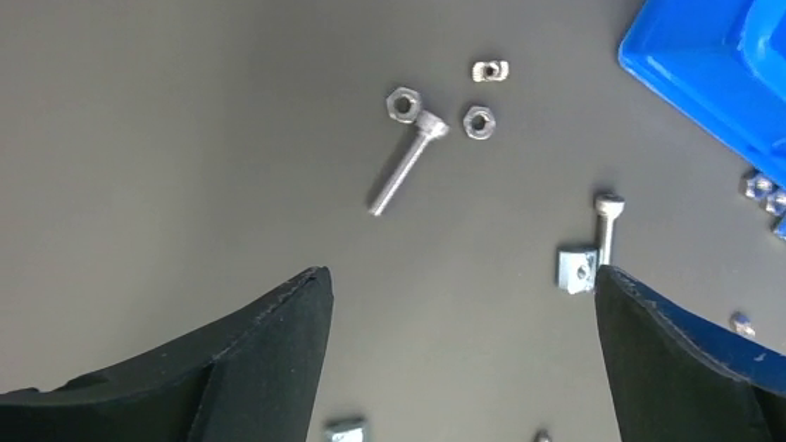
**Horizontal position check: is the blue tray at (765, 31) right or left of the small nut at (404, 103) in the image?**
Right

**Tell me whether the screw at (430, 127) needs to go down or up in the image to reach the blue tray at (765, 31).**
Up

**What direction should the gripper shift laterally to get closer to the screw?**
Left

